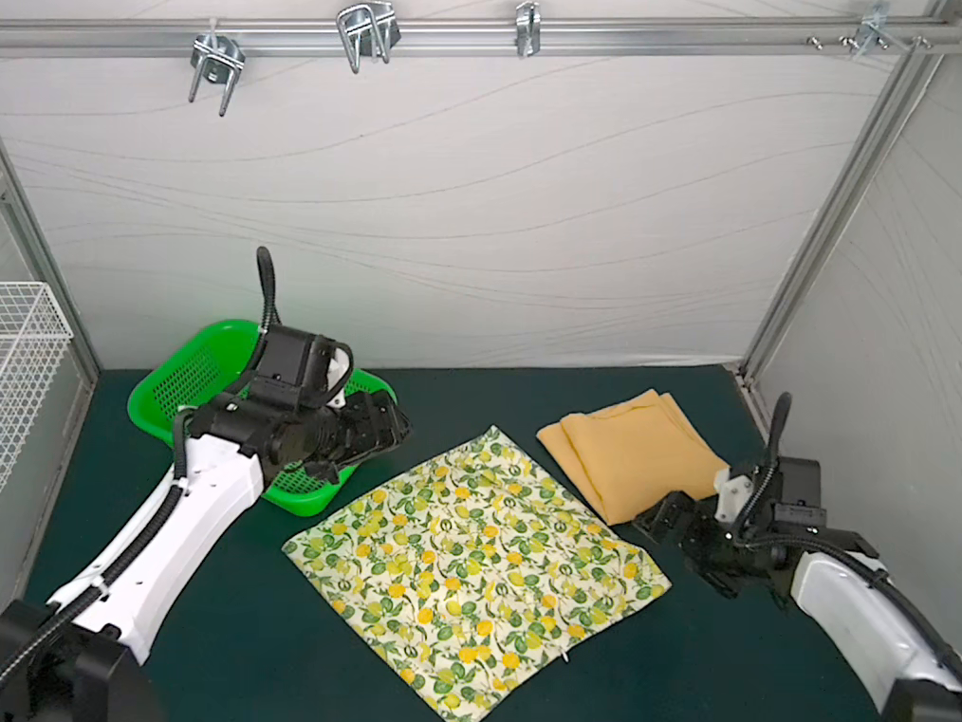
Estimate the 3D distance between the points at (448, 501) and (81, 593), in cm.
66.1
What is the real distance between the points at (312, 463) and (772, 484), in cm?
46.9
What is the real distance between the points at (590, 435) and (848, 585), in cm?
57.7
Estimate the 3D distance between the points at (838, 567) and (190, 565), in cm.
53.3
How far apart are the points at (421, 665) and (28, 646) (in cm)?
55.1
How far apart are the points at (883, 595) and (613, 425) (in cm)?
60.8
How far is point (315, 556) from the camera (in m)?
0.990
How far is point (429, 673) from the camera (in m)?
0.878
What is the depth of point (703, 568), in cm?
80.4
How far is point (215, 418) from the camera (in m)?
0.580
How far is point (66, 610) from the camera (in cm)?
45.4
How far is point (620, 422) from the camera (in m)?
1.147
